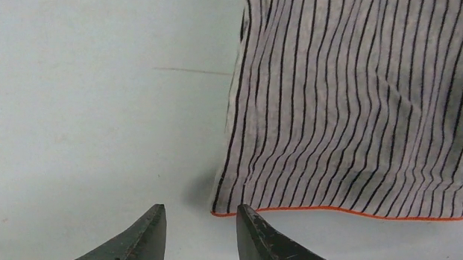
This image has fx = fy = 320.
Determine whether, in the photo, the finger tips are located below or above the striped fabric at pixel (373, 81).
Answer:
below
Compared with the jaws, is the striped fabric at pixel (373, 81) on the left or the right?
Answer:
right
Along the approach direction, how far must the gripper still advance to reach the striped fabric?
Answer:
5.8 cm
